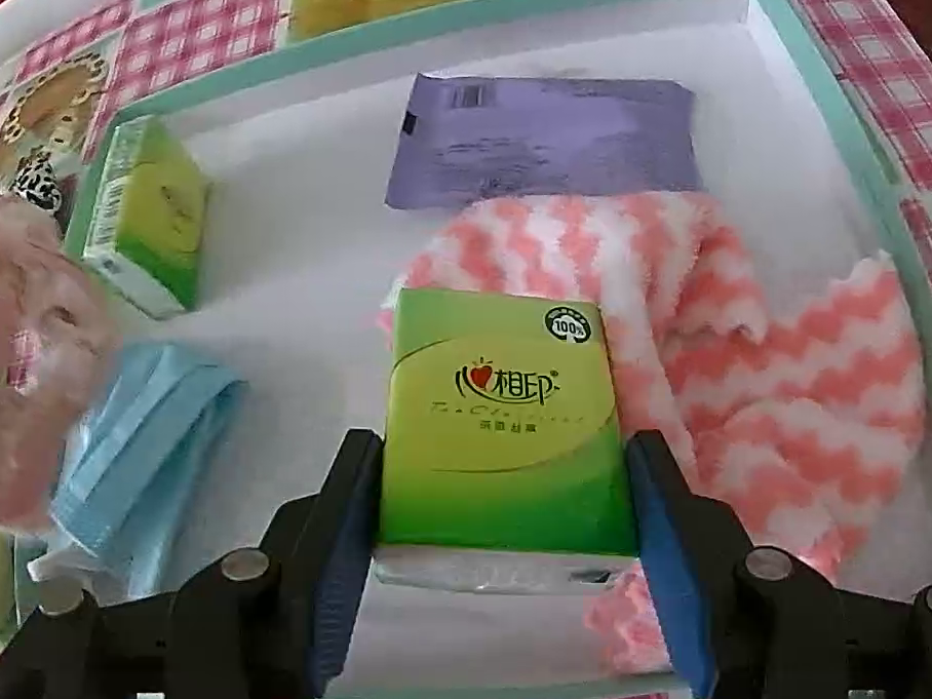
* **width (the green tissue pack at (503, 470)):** 4 cm
